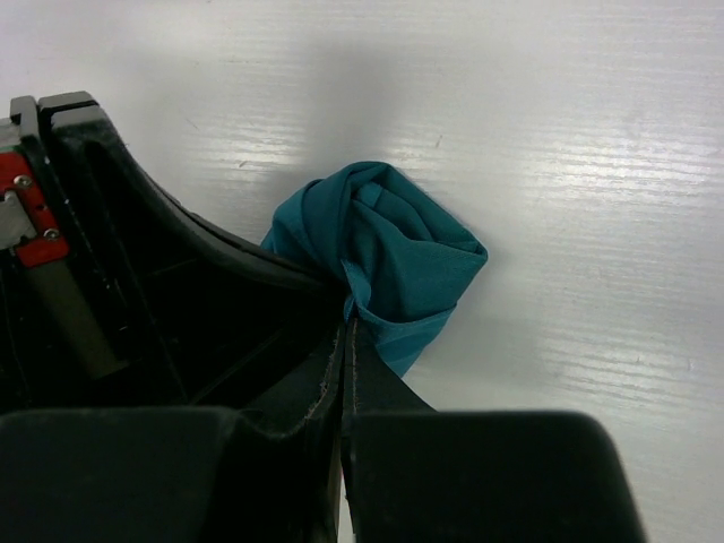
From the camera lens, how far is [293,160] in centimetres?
19.4

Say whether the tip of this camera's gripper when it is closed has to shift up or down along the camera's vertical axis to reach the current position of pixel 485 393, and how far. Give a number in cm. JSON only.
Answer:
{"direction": "down", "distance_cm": 3.0}

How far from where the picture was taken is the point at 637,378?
0.170m

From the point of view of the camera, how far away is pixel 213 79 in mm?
198

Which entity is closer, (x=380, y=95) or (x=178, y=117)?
(x=380, y=95)

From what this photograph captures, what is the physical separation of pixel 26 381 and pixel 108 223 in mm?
35

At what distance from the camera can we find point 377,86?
0.180 meters

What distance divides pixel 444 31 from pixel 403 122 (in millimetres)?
37

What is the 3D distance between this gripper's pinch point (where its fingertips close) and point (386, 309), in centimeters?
1.6

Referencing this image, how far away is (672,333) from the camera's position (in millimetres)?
165

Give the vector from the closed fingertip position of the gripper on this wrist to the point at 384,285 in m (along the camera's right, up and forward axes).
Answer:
(0.012, 0.015, 0.007)

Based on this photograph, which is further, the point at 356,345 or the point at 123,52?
the point at 123,52

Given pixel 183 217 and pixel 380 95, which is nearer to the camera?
pixel 183 217

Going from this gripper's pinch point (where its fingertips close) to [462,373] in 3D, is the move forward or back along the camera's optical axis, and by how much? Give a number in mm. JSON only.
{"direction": "forward", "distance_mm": 39}

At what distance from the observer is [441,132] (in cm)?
17.6

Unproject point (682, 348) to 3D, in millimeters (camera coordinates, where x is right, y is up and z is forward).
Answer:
(119, -28, 165)

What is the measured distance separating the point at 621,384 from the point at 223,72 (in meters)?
0.210

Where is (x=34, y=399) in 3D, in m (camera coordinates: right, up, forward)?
(-0.068, -0.026, 0.090)

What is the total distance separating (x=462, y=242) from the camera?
17.2cm

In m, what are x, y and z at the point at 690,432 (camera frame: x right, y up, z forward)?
(0.124, -0.060, 0.168)

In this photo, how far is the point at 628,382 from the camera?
0.172 meters

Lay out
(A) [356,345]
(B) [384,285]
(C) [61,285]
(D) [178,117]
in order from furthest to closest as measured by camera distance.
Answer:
(D) [178,117] > (B) [384,285] > (A) [356,345] > (C) [61,285]

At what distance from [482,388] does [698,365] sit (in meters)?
0.079

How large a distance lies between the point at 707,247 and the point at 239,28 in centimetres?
20.4

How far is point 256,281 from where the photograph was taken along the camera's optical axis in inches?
5.25

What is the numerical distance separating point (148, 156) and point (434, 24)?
143 mm

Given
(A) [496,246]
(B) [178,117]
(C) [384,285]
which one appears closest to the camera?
(C) [384,285]
